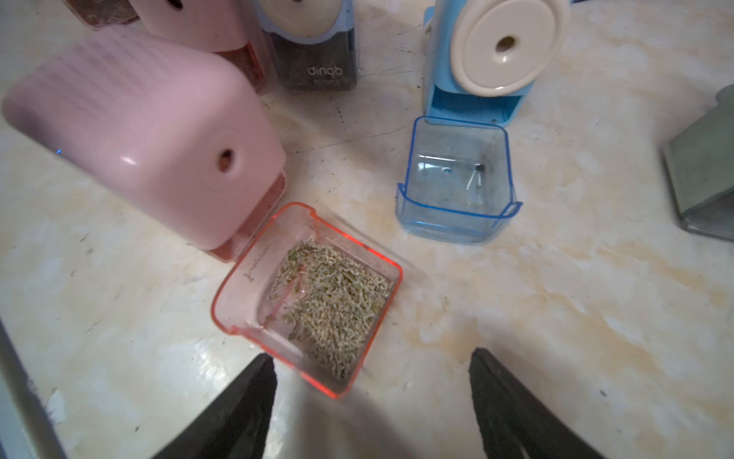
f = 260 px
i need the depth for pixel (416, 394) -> 0.114 meters.
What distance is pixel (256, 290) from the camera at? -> 0.134 meters.
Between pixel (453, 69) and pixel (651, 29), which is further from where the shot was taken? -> Pixel (651, 29).
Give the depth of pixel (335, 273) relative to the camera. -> 0.137 meters.
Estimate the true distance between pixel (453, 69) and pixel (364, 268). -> 0.106 meters.
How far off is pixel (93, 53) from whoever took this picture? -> 0.096 meters.
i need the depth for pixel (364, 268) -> 0.138 meters.
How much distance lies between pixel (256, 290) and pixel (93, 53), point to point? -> 0.109 meters.
